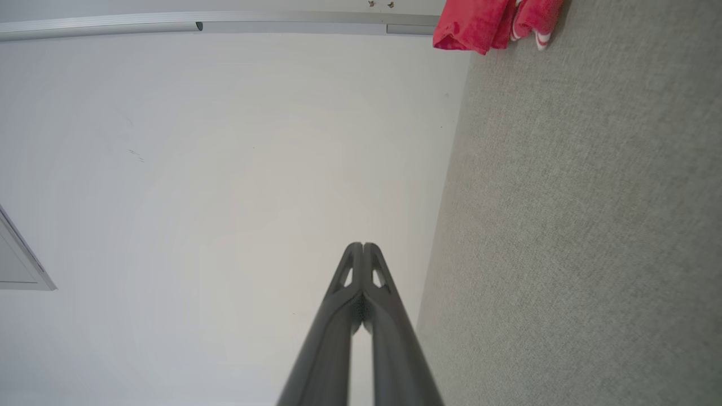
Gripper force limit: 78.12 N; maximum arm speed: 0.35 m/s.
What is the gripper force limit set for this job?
The gripper force limit is 78.12 N.

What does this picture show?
A dark two-fingered gripper with its tips together is seen near a grey textured surface and a white wall, with a red fabric item at the top.

Measure the straight-line distance from the spot at pixel (x=133, y=359) to the point at (x=491, y=22). Answer in centimeters.
about 101.5 cm

Quick one: depth of the point at (x=491, y=22) in centimeters?
about 19.5 cm

What's the distance to the spot at pixel (x=133, y=359) from the camera position in centimeters?
about 70.9 cm

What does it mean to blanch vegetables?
Boil them briefly, then cool them in ice water.

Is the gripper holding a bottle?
No, it isn't.

What's the z-distance of the spot at pixel (x=470, y=105) from the camera in centimeters?
about 30.9 cm

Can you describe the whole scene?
A dark gripper reaches up from the bottom of the view, with its tips together. A grey, speckled surface fills the right side and a plain white wall fills much of the left. A red fabric item with some white on it lies on the grey surface at the top edge.

